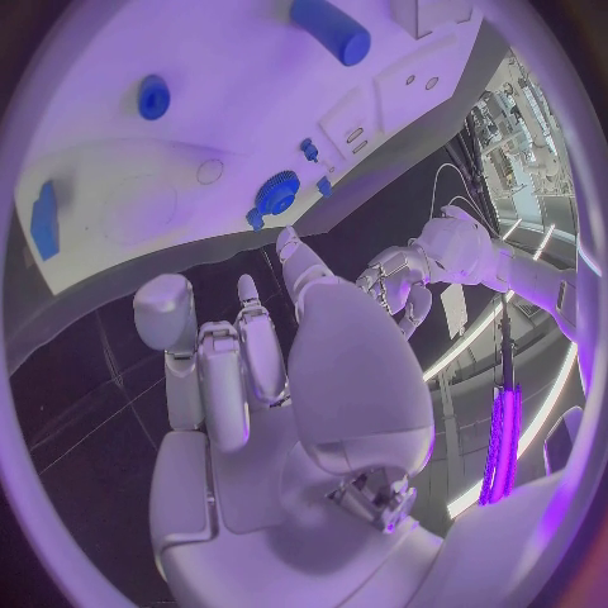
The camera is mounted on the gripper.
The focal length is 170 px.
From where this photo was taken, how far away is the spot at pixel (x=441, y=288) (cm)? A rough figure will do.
The camera is 90 cm from the spot at pixel (x=441, y=288).

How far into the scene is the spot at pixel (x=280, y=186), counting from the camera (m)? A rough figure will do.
Looks like 0.18 m.

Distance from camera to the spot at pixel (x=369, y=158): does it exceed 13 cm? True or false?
true

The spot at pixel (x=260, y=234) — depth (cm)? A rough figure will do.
Somewhere near 31 cm.

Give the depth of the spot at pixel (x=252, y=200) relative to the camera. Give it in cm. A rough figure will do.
It's roughly 19 cm from the lens.

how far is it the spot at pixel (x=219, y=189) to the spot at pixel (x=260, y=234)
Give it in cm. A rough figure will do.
About 18 cm apart.

